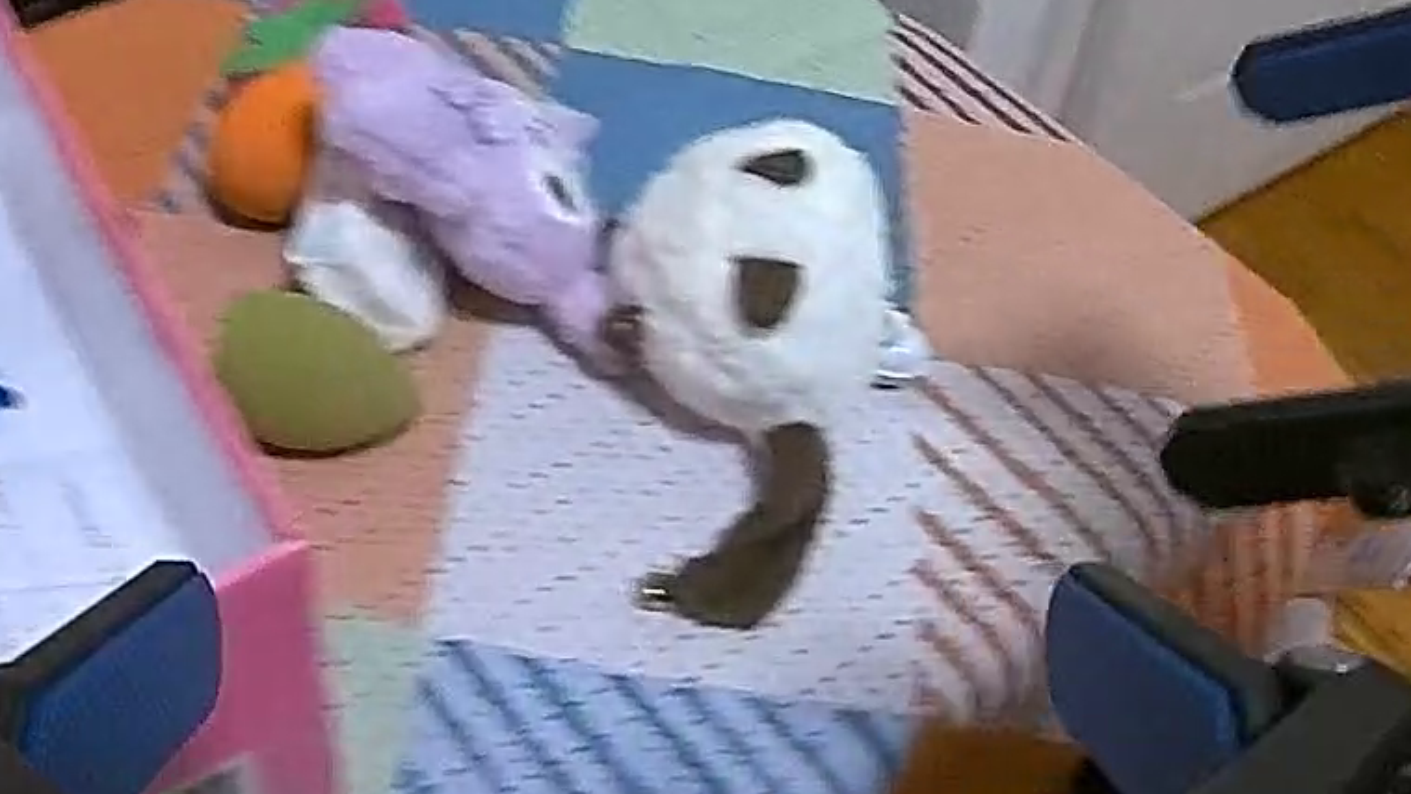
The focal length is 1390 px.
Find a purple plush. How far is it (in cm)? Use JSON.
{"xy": [432, 134], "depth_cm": 36.0}
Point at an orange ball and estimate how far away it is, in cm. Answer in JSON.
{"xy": [266, 118], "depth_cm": 40.7}
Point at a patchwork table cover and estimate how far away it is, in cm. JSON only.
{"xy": [577, 774], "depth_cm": 30.4}
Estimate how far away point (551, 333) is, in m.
0.402
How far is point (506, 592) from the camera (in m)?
0.338
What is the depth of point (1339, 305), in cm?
138.5
